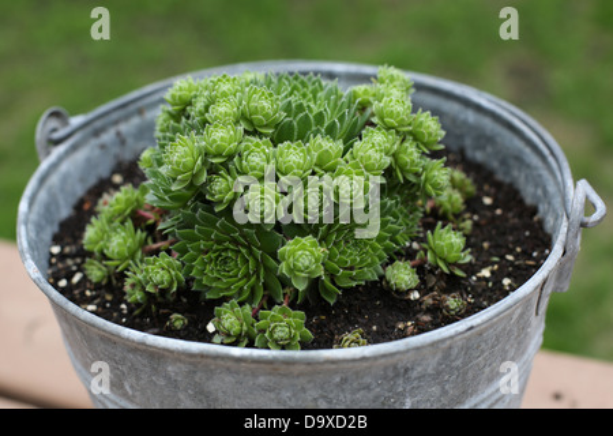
(1) I wonder which is bigger, the bucket rim or the succulent plant at (282,215).
Solution: The bucket rim.
(2) please estimate depth for the succulent plant at (282,215)
Report lengths in mm.
Solution: 522 mm.
(3) How much distance lies between the bucket rim at (307,354) and the succulent plant at (282,215), point to point? Report lengths in mm.
Solution: 71 mm.
